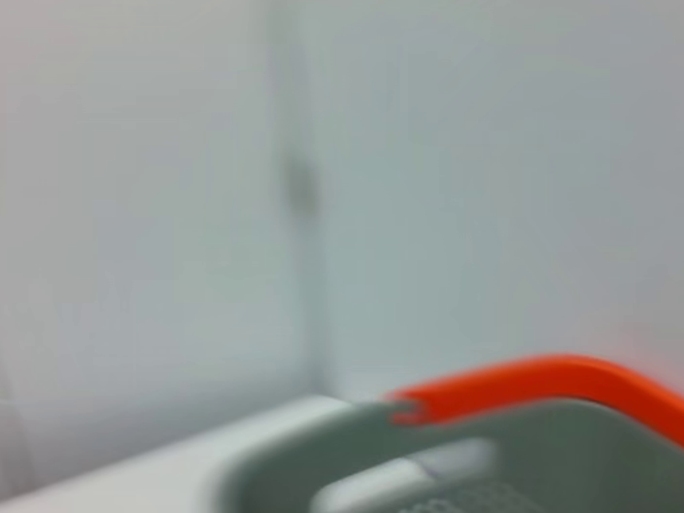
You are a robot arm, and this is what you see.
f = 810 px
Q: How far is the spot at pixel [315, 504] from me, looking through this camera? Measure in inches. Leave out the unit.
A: 17.3
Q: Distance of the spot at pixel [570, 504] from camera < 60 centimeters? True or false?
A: true
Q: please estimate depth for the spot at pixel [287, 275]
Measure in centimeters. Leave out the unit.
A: 76.2
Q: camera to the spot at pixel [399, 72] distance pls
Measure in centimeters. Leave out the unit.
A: 54.4
